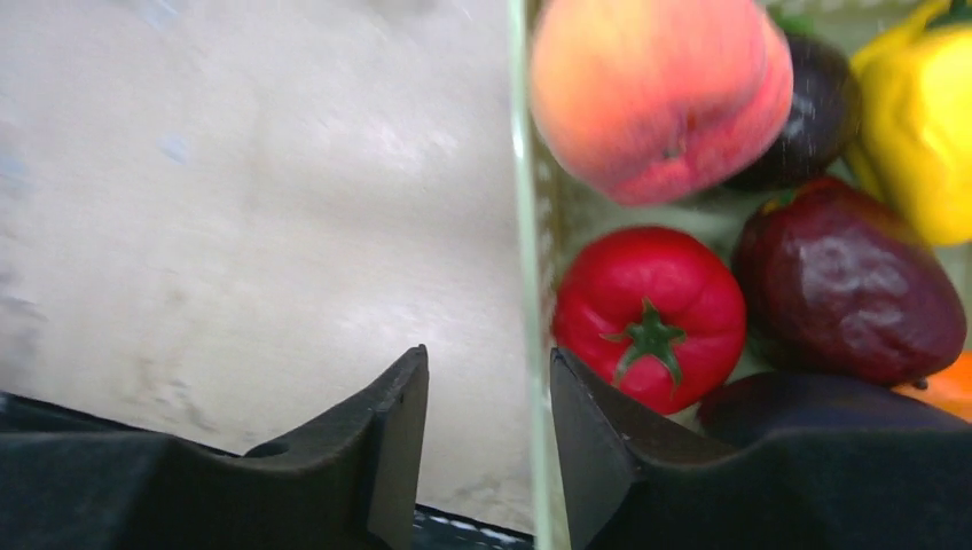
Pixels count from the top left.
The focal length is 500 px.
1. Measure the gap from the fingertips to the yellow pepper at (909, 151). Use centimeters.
About 17.0 cm.
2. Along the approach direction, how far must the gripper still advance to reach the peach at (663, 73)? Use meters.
Around 0.043 m forward.
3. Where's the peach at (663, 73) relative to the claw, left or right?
It's right for the peach at (663, 73).
